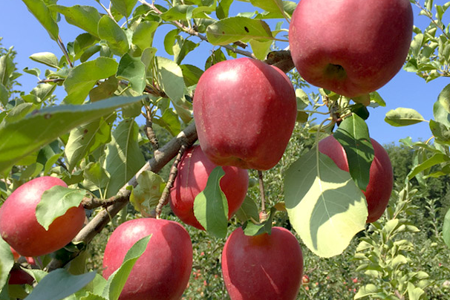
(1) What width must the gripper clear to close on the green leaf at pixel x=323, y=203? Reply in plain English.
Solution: The span of the green leaf at pixel x=323, y=203 from edge to edge is 5.1 centimetres.
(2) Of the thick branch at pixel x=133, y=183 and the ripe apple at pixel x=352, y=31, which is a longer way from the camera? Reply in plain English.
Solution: Out of the thick branch at pixel x=133, y=183 and the ripe apple at pixel x=352, y=31, the one further from the camera is the thick branch.
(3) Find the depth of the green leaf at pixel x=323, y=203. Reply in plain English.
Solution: The camera is separated from the green leaf at pixel x=323, y=203 by 36.5 centimetres.
